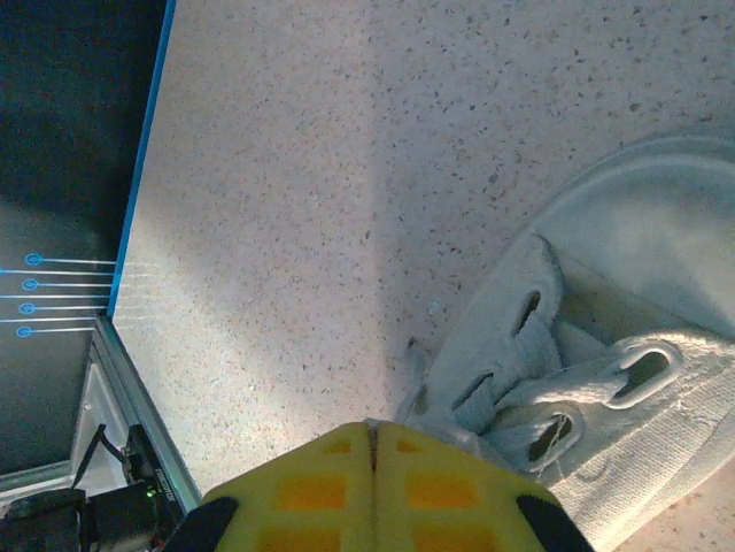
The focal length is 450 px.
Give an estimate of the distance between the eyelets at (643, 366) and point (642, 70). Measure in centimetres. Digits only.
Answer: 11.9
How far does point (248, 327) lie from the point of view of this shot? Measure in centimetres. Digits only.
Answer: 36.4
how far is point (78, 345) from point (623, 360) in real life
Measure in centimetres. Digits only.
Answer: 74.1
Please determine how far apart point (248, 327) and point (279, 487) are. Measure in centimetres. Digits only.
Answer: 30.7
Point (436, 267) is how far from point (136, 217)? Measure in centimetres. Digits only.
Answer: 46.3
